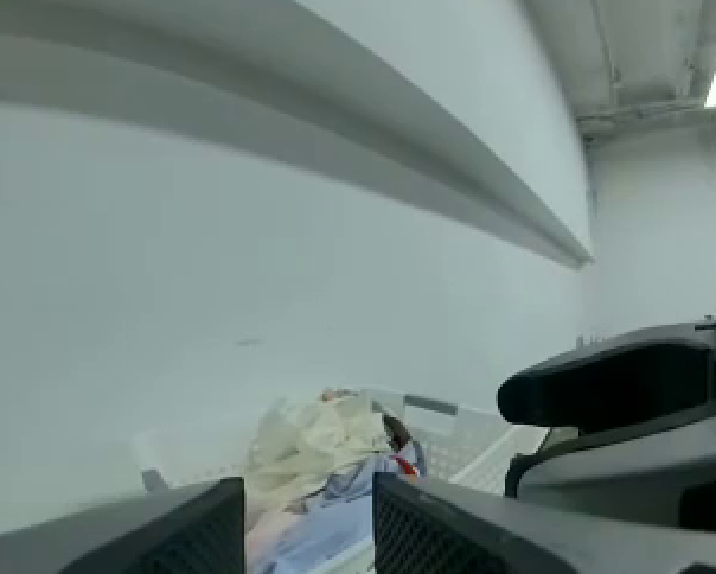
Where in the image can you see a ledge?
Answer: x=181, y=62
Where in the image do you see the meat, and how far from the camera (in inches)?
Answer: The camera can't see the meat from here.
